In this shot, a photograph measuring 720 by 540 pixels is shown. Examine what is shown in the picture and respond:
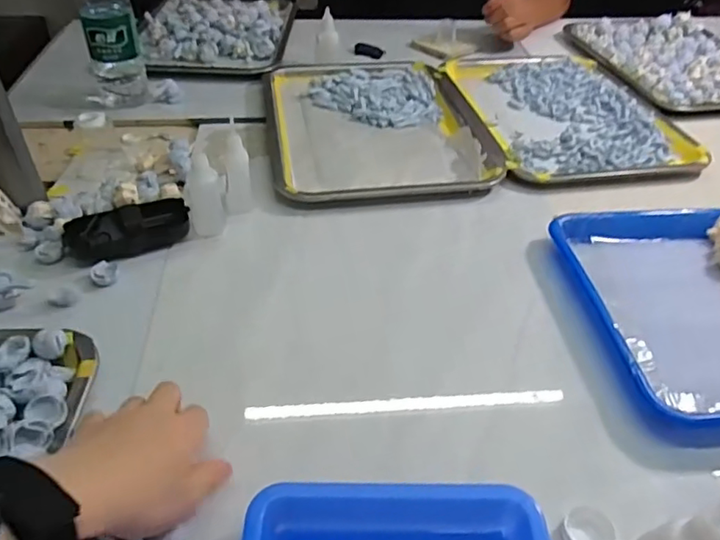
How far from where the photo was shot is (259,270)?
538 mm

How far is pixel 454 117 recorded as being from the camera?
0.76 meters

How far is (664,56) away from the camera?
2.937ft

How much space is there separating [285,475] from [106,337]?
19.6 cm

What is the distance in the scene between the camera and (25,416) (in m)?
0.36

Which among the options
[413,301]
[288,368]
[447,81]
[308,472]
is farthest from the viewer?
[447,81]

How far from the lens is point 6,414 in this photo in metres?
0.36

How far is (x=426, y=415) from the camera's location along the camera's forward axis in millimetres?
410

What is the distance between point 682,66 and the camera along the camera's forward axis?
86.5cm

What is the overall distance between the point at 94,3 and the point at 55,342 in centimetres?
48.9

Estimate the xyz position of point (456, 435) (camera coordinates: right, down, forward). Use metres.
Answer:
(0.069, 0.117, 0.402)

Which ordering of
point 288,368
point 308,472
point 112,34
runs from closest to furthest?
1. point 308,472
2. point 288,368
3. point 112,34

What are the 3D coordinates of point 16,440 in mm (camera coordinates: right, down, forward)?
(-212, 105, 352)

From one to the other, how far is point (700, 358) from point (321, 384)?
1.043 ft

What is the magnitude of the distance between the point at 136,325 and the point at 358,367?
19.0 centimetres

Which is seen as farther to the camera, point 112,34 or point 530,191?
point 112,34

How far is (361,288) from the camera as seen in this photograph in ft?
1.70

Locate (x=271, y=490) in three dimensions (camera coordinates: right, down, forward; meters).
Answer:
(-0.053, 0.133, 0.343)

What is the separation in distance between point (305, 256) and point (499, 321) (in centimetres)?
19.4

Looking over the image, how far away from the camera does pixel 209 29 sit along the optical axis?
0.90m

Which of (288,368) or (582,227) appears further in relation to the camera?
(582,227)

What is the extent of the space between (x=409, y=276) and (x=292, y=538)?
0.26 m

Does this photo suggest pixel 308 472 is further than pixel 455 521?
Yes
